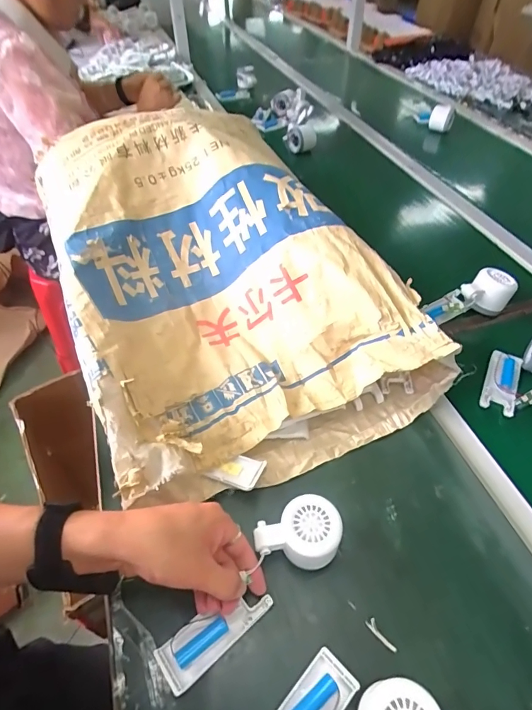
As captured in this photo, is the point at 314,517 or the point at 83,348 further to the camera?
the point at 83,348

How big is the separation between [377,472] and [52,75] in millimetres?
1084

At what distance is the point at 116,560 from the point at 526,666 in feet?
1.180

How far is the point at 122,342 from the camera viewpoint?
0.498 metres

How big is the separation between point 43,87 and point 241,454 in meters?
0.962

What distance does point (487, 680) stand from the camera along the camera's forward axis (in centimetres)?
34.8

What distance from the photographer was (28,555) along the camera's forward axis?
1.062ft

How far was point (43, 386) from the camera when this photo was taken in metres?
0.833

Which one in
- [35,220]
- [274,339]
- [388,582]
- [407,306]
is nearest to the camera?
[388,582]

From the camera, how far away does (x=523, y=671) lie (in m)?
0.350

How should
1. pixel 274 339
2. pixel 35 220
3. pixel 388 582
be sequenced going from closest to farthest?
1. pixel 388 582
2. pixel 274 339
3. pixel 35 220

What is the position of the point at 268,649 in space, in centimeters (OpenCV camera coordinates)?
(0.3, 26.4, 36.5)

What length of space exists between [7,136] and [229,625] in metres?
1.152

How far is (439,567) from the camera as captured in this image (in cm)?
40.7

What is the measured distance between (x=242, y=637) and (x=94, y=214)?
21.56 inches

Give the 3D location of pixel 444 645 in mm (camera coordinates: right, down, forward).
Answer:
(159, 259, 364)

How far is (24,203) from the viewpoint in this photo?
1.082 meters

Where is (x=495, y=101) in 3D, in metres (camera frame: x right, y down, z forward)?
(0.759, -0.838, 1.349)

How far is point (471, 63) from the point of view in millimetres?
1416

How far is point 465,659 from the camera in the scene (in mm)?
357

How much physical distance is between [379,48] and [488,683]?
86.76 inches

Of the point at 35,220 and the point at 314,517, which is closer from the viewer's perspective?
the point at 314,517

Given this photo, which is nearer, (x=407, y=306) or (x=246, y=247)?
(x=407, y=306)
